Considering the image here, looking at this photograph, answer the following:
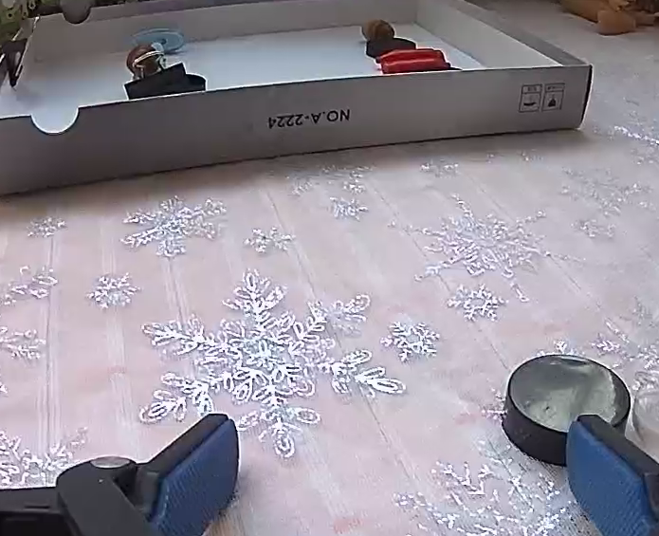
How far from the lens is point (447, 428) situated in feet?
0.595

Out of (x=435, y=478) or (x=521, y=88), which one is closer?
(x=435, y=478)

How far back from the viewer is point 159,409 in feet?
0.615

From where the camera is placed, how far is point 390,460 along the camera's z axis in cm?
17.3

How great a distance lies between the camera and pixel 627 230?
0.888ft

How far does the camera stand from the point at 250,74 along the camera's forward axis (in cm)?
42.1

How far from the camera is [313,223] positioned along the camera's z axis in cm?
27.0

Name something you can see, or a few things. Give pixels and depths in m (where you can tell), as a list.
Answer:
- round black-rimmed lens [561,403]
- snowflake cloth [35,266]: 0.246 m
- shallow grey cardboard tray [272,123]: 0.308 m

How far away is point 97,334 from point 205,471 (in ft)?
0.320

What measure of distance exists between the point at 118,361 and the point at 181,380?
0.022 m

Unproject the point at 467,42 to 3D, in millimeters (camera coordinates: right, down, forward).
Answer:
(93, -156, 464)

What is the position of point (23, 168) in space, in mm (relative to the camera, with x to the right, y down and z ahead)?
(-133, -42, 283)

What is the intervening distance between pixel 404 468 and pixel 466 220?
5.07 inches

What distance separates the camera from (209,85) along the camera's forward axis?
407 millimetres

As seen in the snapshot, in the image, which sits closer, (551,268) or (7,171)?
(551,268)

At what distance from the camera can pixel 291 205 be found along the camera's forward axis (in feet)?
0.922

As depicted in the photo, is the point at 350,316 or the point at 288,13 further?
the point at 288,13
